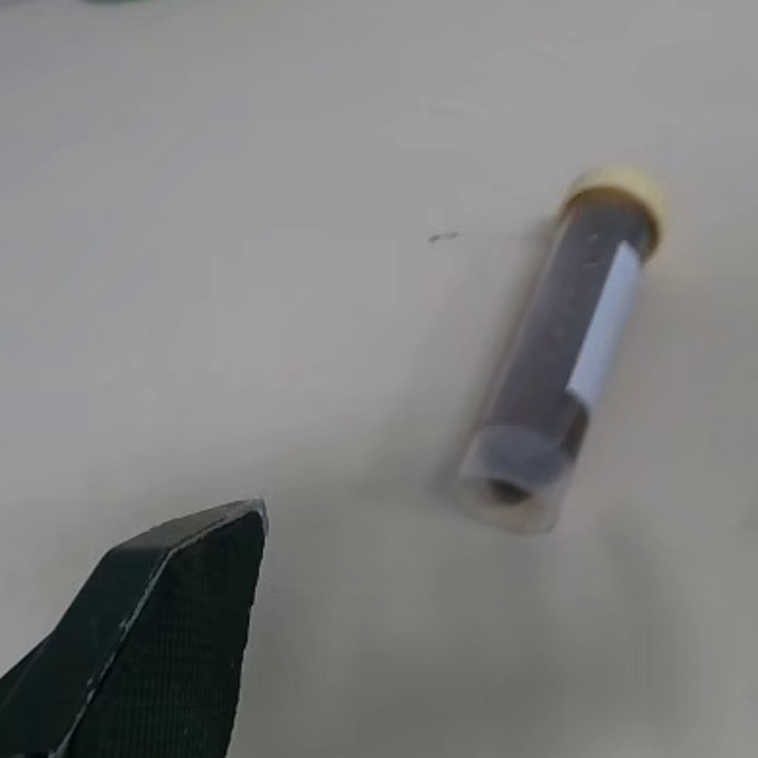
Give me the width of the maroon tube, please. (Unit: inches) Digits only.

1.1

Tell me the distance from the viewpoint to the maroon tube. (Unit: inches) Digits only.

7.9

